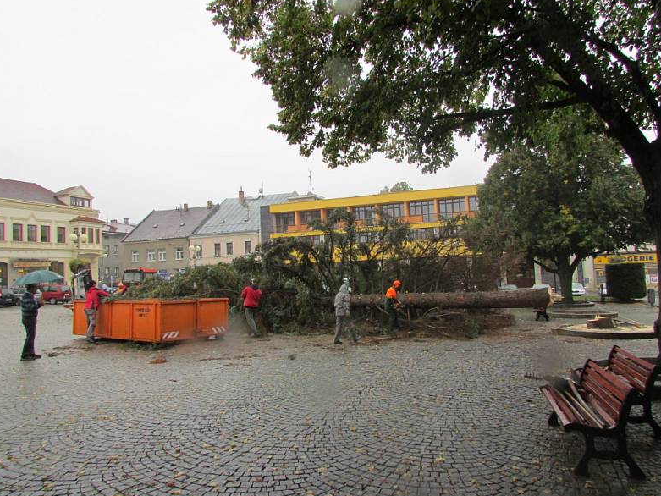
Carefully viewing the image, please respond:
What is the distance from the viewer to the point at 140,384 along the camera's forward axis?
7.44 m

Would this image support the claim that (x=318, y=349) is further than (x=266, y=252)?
No

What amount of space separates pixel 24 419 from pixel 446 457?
16.0 ft

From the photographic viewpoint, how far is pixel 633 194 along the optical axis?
69.6 ft

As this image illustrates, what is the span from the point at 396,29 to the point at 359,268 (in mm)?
9583

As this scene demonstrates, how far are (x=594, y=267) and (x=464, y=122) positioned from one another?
153 ft

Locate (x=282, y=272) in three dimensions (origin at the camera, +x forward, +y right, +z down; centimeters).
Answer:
(1483, -153, 76)

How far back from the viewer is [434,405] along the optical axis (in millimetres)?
5783

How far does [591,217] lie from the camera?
71.8ft

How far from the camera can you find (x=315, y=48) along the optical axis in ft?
23.4

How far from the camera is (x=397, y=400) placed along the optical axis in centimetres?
603

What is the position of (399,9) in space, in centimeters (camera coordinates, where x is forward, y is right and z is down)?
(598, 88, -304)

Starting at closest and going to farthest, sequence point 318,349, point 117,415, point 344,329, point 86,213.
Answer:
point 117,415 < point 318,349 < point 344,329 < point 86,213

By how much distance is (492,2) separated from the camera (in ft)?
17.8

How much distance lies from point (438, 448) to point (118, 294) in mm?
13758

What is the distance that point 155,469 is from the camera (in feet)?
13.2

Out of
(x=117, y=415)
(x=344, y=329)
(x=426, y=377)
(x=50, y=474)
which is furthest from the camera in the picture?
(x=344, y=329)

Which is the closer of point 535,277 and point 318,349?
point 318,349

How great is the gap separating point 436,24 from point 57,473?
6.30m

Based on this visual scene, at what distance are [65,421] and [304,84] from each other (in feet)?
18.6

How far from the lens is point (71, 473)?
157 inches

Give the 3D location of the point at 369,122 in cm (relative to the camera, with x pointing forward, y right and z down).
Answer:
(726, 60, -194)

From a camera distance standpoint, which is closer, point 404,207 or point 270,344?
point 270,344
